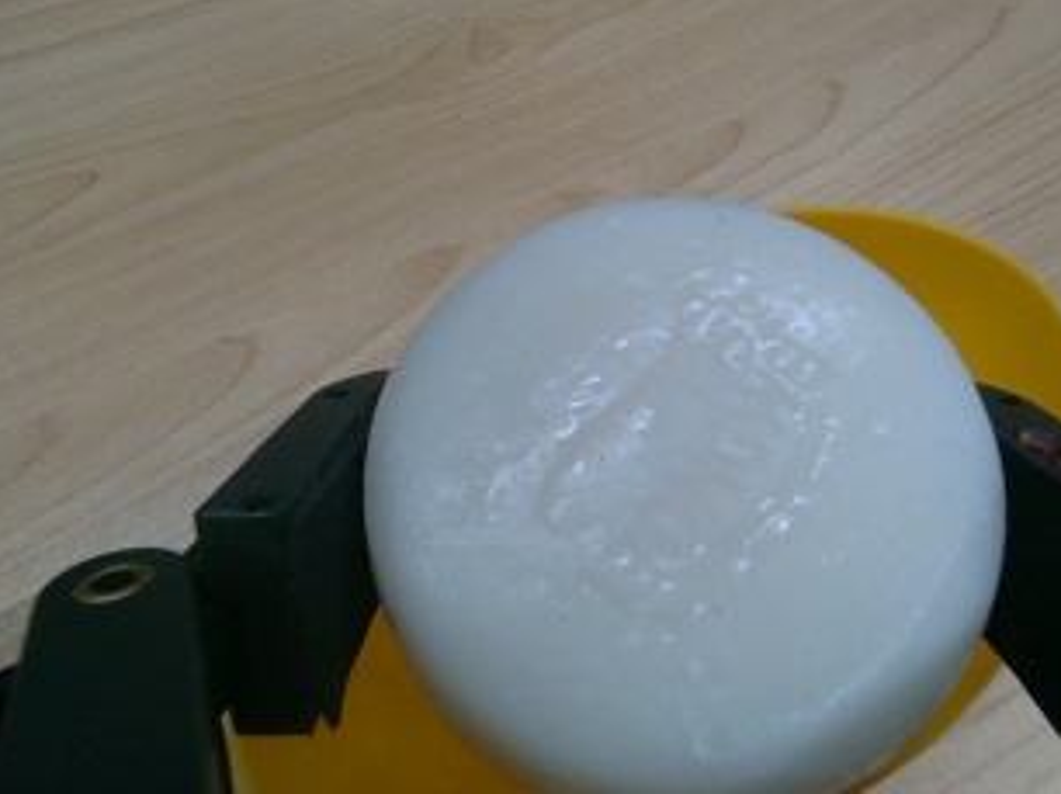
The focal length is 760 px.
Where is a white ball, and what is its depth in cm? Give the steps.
Location: (684, 490)
Edge pixels: (369, 495), (1000, 495)
Apparent size = 1000 - 369 = 631 px
Physical size ≈ 6.2 cm
Distance = focal length × physical size / apparent size = 760 × 6.2 / 631 = 7.5 cm
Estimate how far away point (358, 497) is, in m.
0.081
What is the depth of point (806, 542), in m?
0.068
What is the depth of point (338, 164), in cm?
18.8
